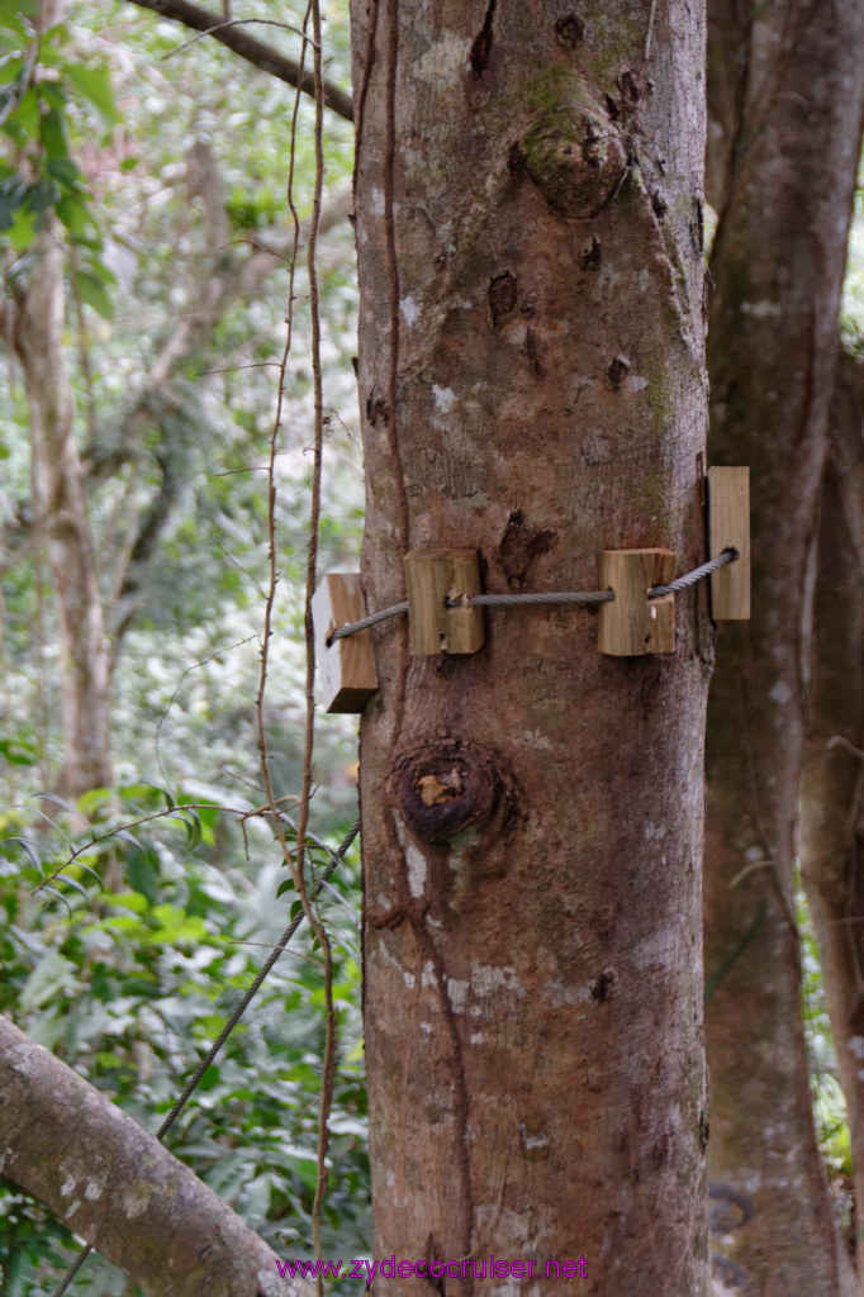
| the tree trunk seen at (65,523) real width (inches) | 5.1 |
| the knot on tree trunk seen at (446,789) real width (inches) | 3.4 |
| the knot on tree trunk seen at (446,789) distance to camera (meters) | 1.247 |
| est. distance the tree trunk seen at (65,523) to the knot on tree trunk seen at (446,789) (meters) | 2.992 |
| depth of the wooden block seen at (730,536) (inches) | 53.2 |
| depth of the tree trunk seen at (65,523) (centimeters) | 404.8 |
